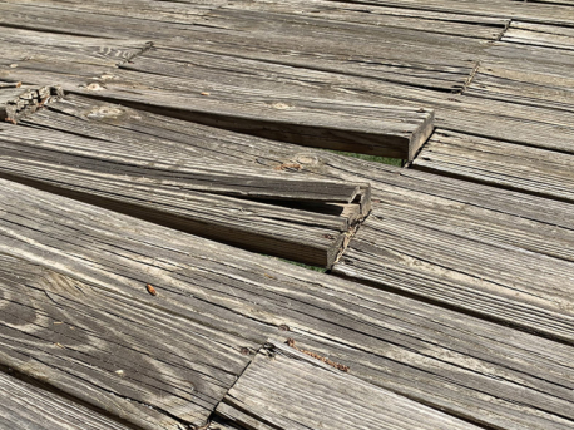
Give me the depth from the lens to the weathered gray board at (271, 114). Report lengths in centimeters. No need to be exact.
184 centimeters
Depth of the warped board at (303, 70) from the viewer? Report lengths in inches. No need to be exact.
79 inches
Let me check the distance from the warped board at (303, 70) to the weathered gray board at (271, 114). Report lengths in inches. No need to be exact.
8 inches
